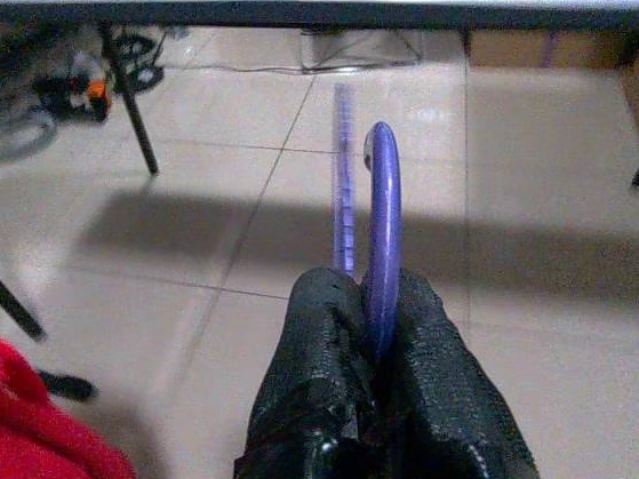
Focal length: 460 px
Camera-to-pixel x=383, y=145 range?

0.082 m

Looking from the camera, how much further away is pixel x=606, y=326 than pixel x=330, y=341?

0.841 m

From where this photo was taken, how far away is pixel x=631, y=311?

0.924 m

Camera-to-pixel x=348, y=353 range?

0.065 m

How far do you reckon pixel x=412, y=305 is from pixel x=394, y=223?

0.014 m

